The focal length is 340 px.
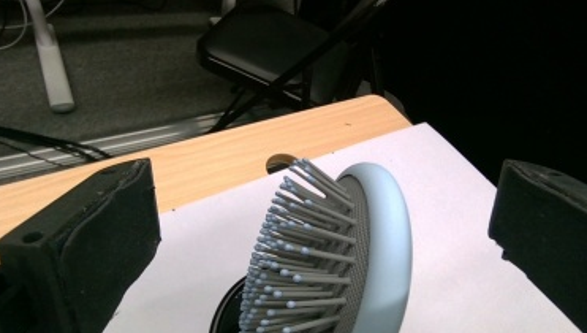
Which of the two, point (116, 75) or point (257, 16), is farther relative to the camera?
point (116, 75)

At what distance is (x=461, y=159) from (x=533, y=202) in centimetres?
45.4

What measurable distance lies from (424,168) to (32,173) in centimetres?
111.6

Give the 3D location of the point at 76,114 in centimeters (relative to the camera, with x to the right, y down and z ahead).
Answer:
(-75.5, -17.9, 121.1)

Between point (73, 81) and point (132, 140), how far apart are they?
367 mm

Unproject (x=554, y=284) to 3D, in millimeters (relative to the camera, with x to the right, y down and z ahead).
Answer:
(58, 26, 74)

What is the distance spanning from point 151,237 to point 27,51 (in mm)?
1670

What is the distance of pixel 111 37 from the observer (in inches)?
60.29

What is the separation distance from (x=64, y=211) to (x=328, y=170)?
14.19 inches

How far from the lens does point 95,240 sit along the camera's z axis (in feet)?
0.21

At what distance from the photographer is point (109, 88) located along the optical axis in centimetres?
133.0

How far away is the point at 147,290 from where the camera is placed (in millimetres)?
282

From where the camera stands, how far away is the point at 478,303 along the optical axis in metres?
0.35

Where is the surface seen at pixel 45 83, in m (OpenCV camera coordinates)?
(-0.904, -0.302, 1.266)

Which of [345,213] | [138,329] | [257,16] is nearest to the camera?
[345,213]

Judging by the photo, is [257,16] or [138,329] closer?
[138,329]

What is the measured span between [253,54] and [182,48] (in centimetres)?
81.5

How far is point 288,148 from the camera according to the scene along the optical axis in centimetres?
45.7

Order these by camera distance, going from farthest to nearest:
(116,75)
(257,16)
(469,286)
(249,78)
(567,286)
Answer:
(116,75)
(257,16)
(249,78)
(469,286)
(567,286)

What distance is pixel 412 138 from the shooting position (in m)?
0.49

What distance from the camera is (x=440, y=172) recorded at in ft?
1.52

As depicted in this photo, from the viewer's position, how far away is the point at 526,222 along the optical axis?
0.264 feet

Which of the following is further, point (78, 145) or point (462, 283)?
point (78, 145)
